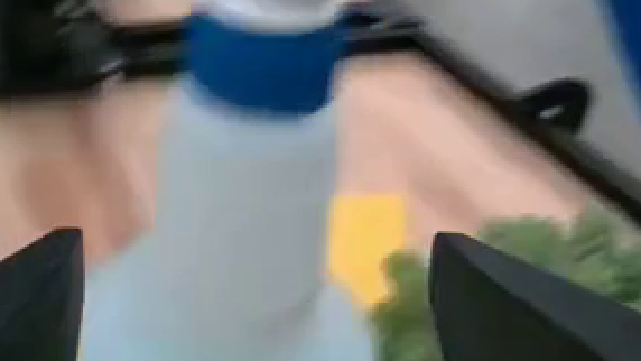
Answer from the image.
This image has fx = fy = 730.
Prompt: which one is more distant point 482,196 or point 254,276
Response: Point 482,196

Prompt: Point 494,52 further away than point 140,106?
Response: Yes

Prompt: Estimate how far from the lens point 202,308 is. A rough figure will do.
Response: 17 cm

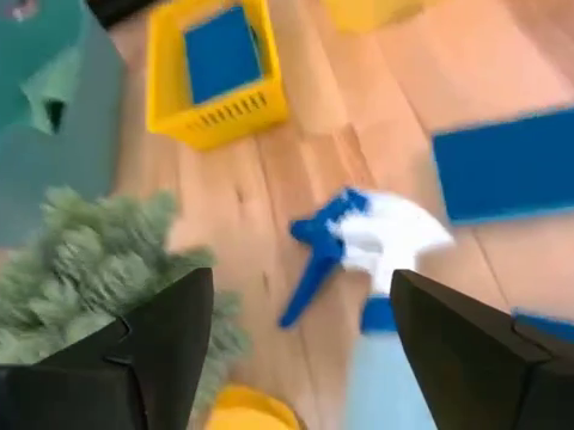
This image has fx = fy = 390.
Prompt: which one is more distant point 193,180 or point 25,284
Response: Point 193,180

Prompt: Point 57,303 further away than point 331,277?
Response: No

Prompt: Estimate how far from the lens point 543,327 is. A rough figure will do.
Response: 20 cm

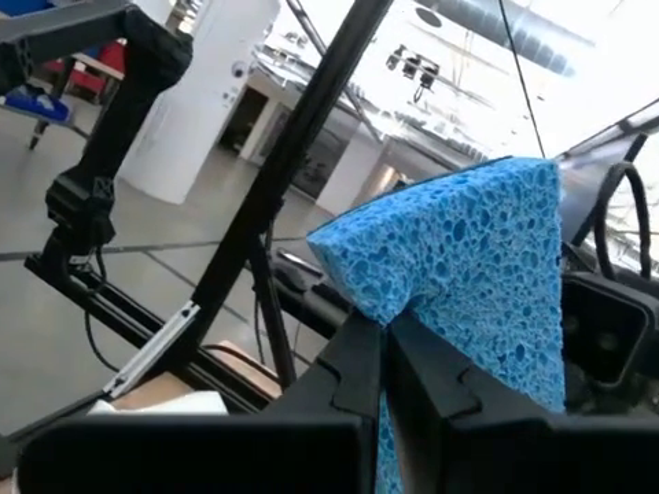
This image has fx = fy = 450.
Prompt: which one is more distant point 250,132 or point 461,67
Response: Point 250,132

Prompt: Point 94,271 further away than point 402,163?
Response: No

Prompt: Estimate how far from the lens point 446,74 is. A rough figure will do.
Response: 449 cm

